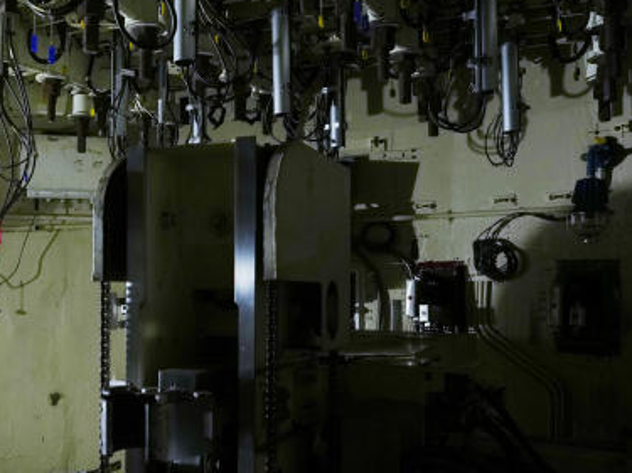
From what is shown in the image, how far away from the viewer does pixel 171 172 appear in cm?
276

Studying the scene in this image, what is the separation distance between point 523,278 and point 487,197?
23.7 inches

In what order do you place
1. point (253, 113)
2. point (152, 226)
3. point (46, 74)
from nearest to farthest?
1. point (152, 226)
2. point (46, 74)
3. point (253, 113)

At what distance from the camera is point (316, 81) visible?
5.21 metres

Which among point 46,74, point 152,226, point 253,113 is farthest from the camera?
point 253,113

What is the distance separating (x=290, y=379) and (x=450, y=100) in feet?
11.5

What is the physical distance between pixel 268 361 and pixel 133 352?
50 centimetres

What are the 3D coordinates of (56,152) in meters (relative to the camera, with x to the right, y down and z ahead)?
(-2.16, -0.71, 5.70)

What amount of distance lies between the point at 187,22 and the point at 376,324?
3.41m

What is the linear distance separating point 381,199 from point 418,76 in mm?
803

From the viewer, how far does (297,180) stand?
2525 millimetres

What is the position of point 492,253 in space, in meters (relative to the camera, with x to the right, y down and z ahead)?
(1.15, 0.12, 5.25)

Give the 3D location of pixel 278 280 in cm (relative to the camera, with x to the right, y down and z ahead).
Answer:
(-13, 14, 235)

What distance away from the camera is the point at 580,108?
524cm

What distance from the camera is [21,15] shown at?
4.10 meters

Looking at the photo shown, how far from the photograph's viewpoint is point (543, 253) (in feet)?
17.1

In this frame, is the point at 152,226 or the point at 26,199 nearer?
the point at 152,226

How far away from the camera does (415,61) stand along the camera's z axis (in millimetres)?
4471

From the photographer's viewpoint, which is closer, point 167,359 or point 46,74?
point 167,359

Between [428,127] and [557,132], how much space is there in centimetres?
83

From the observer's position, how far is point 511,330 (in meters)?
5.30

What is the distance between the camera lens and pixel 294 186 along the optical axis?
2487mm

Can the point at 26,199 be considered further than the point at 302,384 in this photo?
Yes
